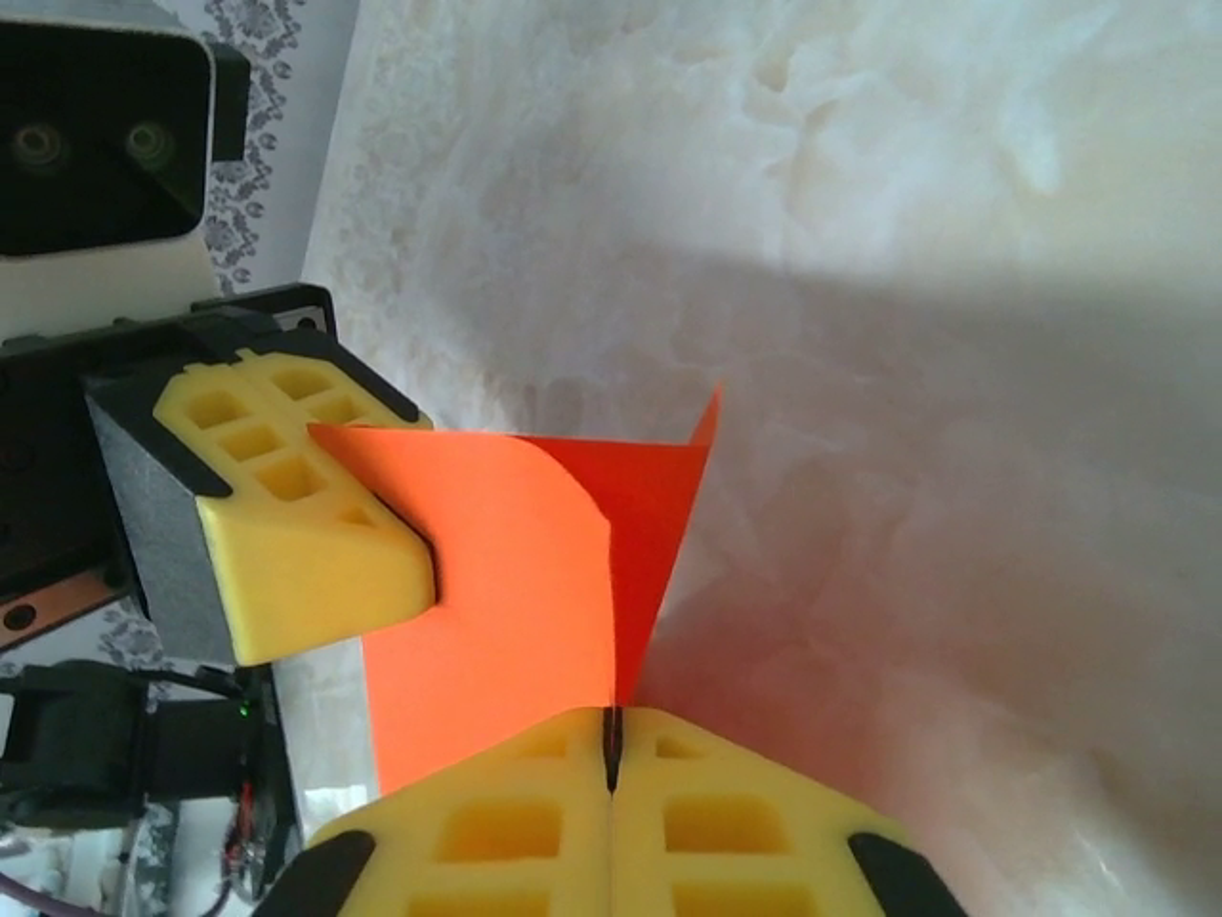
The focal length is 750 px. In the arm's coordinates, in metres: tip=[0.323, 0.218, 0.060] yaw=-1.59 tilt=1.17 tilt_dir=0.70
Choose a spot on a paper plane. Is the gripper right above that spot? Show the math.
Paper plane: pixel (497, 593)
Spot straight below the gripper: (872, 740)
Error right in the image ≈ -0.036 m
Error up in the image ≈ 0.024 m
Image right, in the arm's axes = (cos(yaw), sin(yaw)) = (cos(-1.59), sin(-1.59)) = (-0.019, -1.000)
Image up, in the arm's axes = (-sin(yaw), cos(yaw)) = (1.000, -0.019)
Move = error right × image right + error up × image up = -0.036 × (-0.019, -1.000) + 0.024 × (1.000, -0.019) = (0.025, 0.036) m
New position = tip + move = (0.323, 0.218) + (0.025, 0.036) = (0.348, 0.254) m
Distance to move = √(0.025² + 0.036²) = 0.044 m
Lined up (within 0.02 m)? 0.044 ≥ 0.02, so no
